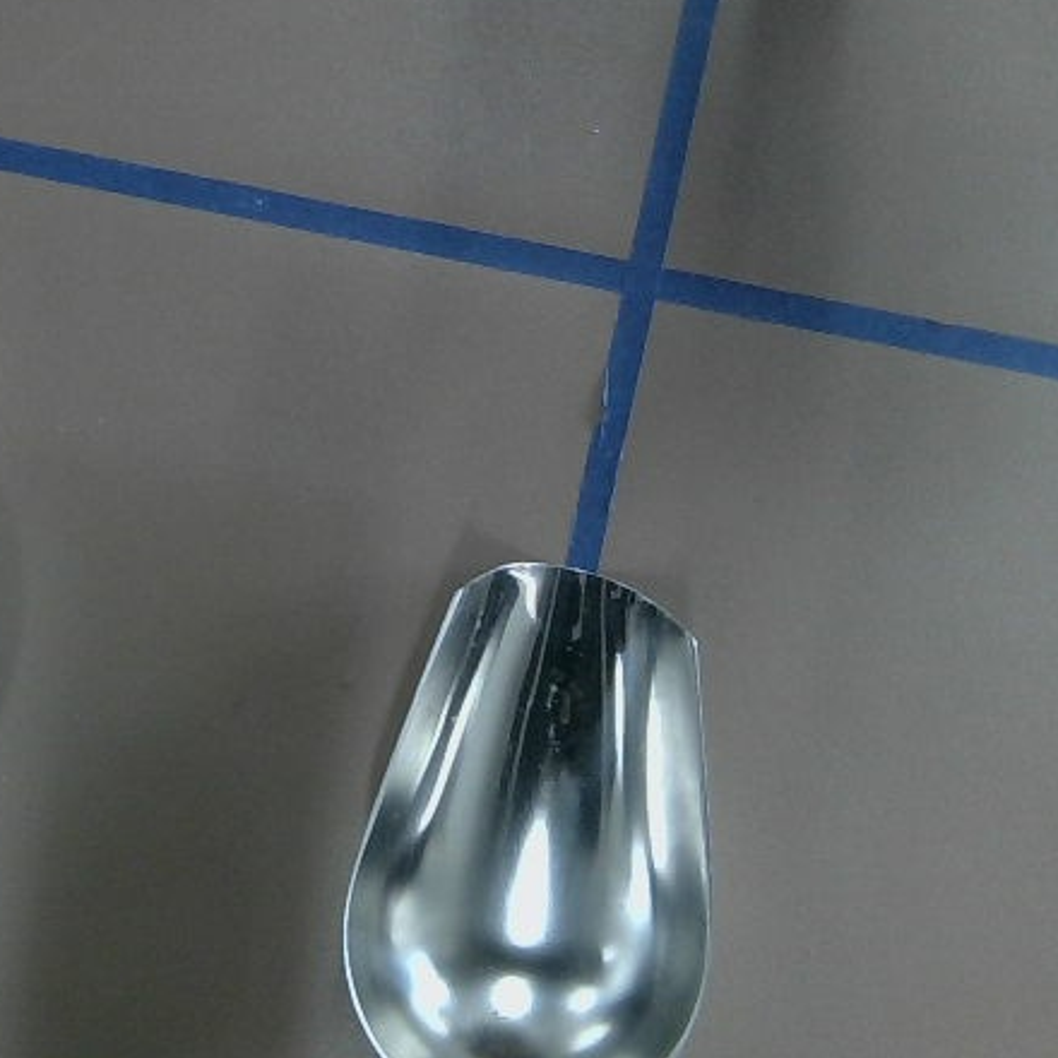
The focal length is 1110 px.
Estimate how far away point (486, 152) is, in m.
0.34
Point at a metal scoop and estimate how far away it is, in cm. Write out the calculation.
Location: (527, 888)
Opposite edges: (366, 830), (705, 830)
Span in the image = 705 - 366 = 339 px
True span ≈ 9.6 cm
Depth = focal length · true span / span in the image = 1110 · 9.6 / 339 = 31.4 cm
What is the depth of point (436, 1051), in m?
0.30
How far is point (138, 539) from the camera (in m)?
0.34
